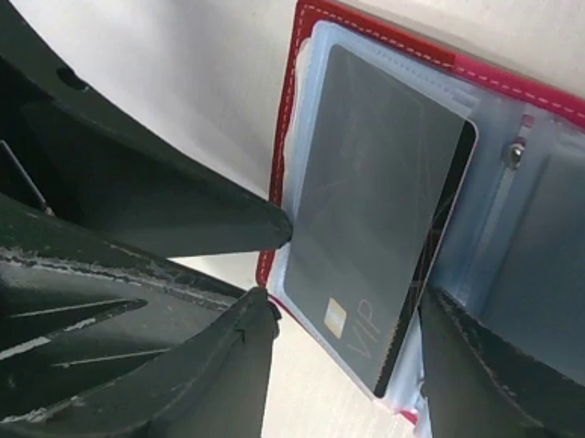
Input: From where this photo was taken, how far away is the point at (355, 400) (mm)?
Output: Around 192mm.
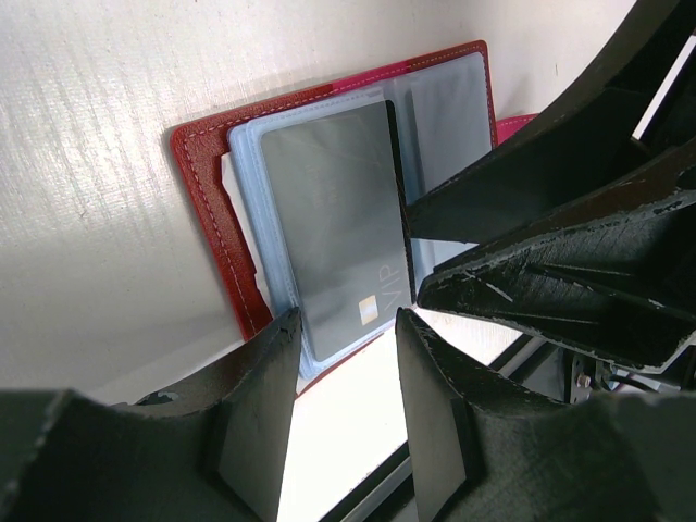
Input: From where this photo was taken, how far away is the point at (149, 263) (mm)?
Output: Around 118mm.
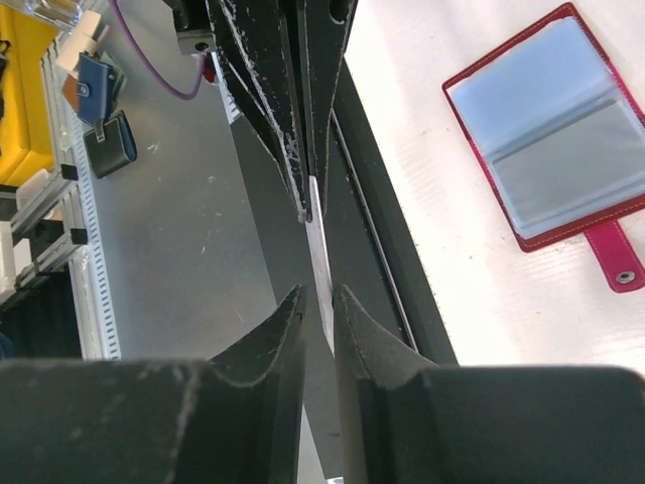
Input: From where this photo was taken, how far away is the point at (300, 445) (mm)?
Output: Around 402mm.
